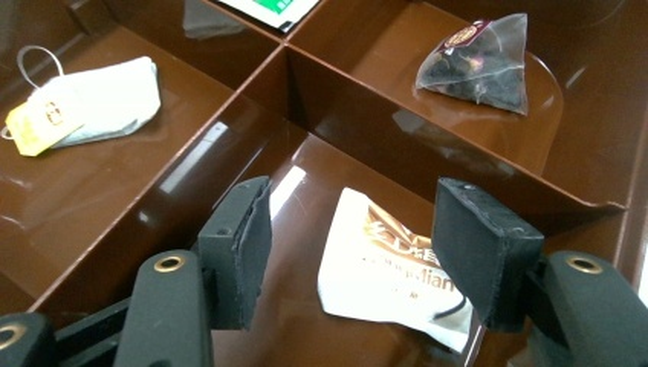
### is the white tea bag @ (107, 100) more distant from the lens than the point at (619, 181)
Yep

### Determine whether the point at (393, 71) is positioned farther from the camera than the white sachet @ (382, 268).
Yep

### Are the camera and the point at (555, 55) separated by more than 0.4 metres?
Nope

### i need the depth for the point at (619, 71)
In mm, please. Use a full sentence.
The distance from the camera to the point at (619, 71) is 144 millimetres.

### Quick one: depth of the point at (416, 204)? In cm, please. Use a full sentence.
Seen from the camera, the point at (416, 204) lies at a depth of 15.4 centimetres.

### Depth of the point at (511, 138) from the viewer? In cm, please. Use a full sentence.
From where the picture was taken, the point at (511, 138) is about 17.3 centimetres away.

